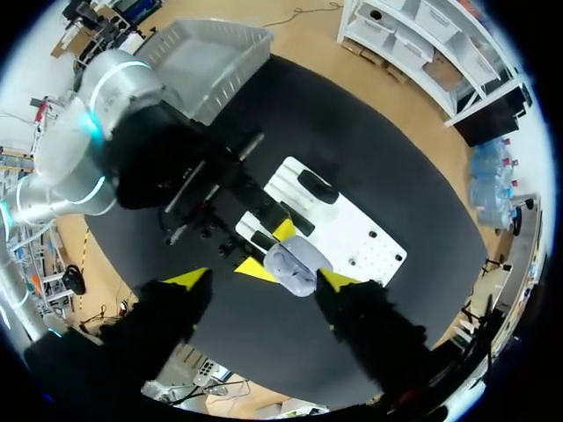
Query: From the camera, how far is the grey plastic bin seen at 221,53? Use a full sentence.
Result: The camera is separated from the grey plastic bin seen at 221,53 by 33.0 cm.
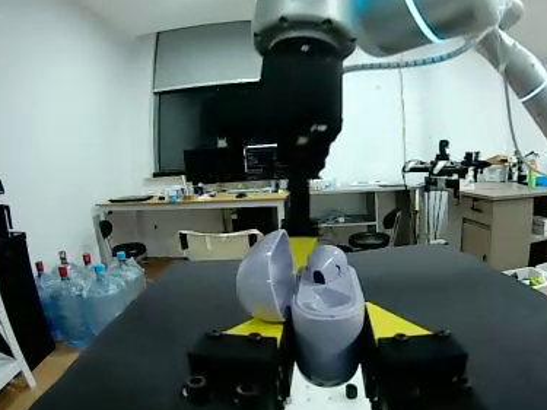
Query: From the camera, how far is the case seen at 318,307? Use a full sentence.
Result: The camera is separated from the case seen at 318,307 by 10.1 cm.
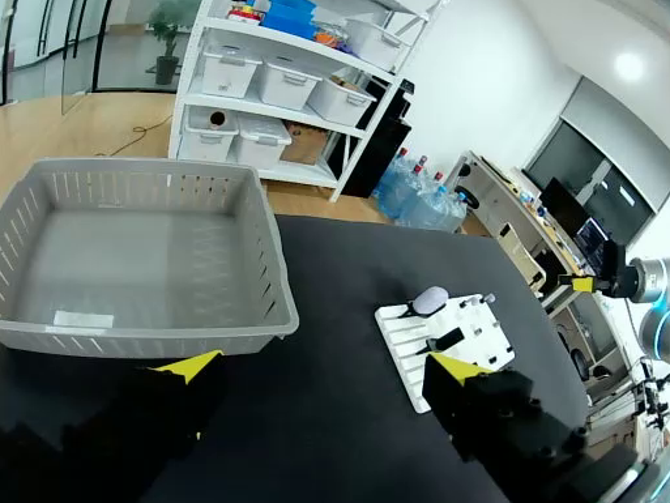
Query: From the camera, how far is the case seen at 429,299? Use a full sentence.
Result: The camera is separated from the case seen at 429,299 by 36.4 cm.
